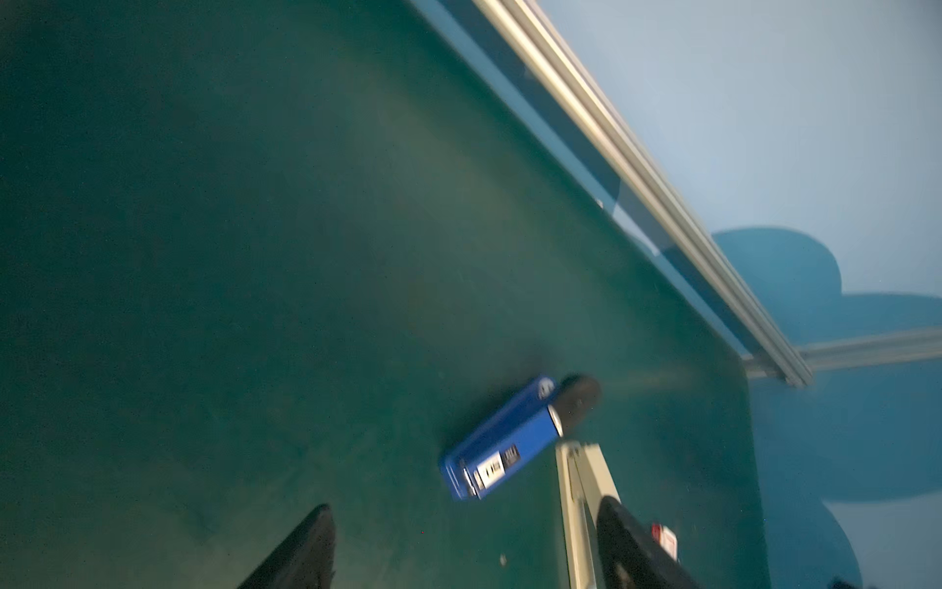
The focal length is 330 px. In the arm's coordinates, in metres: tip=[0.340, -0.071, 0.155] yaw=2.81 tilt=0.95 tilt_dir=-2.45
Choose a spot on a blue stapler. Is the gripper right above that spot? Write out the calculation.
Blue stapler: at (502, 443)
Spot straight below the gripper: (324, 460)
Gap right in the picture ≈ 0.115 m
Gap up in the picture ≈ 0.007 m
Picture right, in the arm's axes = (cos(yaw), sin(yaw)) = (cos(2.81), sin(2.81)) = (-0.946, 0.326)
Picture up, in the arm's axes = (-sin(yaw), cos(yaw)) = (-0.326, -0.946)
Move = gap right * picture right + gap up * picture up = 0.115 * (-0.946, 0.326) + 0.007 * (-0.326, -0.946) = (-0.111, 0.031) m
Goal = tip + move = (0.340, -0.071) + (-0.111, 0.031) = (0.229, -0.040) m
Distance to move = sqrt((-0.111)^2 + 0.031^2) = 0.115 m
Lined up (within 0.02 m)? 0.115 >= 0.02, so no
